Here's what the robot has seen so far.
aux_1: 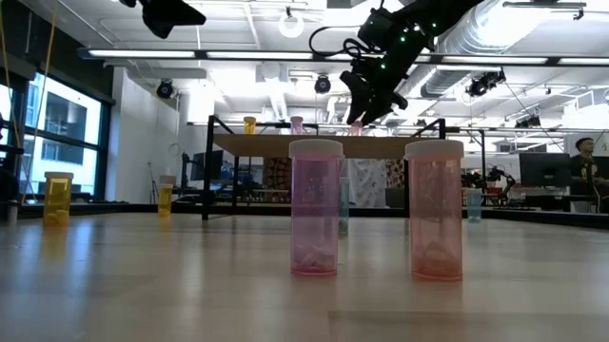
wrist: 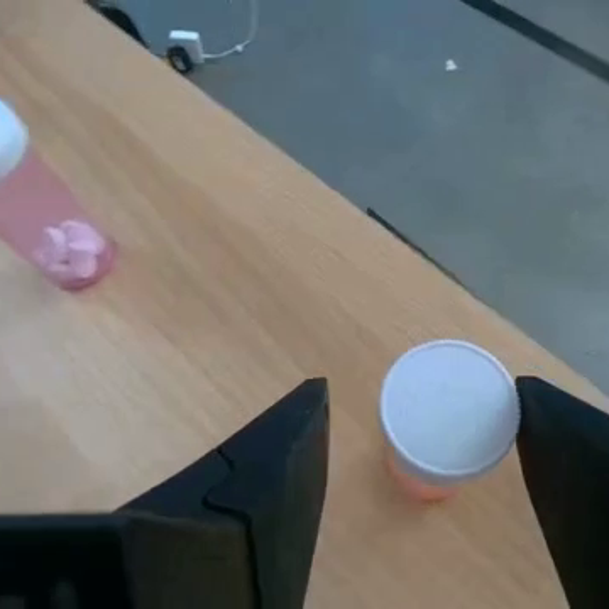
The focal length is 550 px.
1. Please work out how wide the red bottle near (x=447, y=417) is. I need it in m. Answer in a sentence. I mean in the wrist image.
The real width of the red bottle near (x=447, y=417) is roughly 0.025 m.
